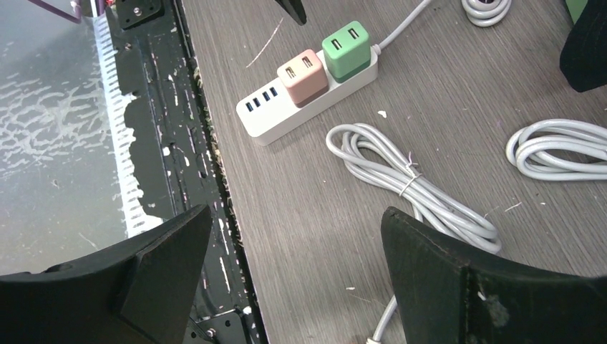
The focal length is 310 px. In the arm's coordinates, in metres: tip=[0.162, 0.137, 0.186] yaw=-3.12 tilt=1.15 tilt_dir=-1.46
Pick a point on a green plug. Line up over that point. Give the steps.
Green plug: pixel (346, 46)
Spot straight below the gripper: (329, 238)
Gap right in the image ≈ 0.029 m
Gap up in the image ≈ 0.162 m
Image right, in the arm's axes = (cos(yaw), sin(yaw)) = (cos(-3.12), sin(-3.12)) = (-1.000, -0.022)
Image up, in the arm's axes = (-sin(yaw), cos(yaw)) = (0.022, -1.000)
Move = gap right × image right + gap up × image up = 0.029 × (-1.000, -0.022) + 0.162 × (0.022, -1.000) = (-0.025, -0.163) m
New position = tip + move = (0.162, 0.137) + (-0.025, -0.163) = (0.137, -0.026) m
Length of the move = √((-0.025)² + (-0.163)²) = 0.165 m
Lined up before the move (within 0.02 m)? 0.165 ≥ 0.02, so no
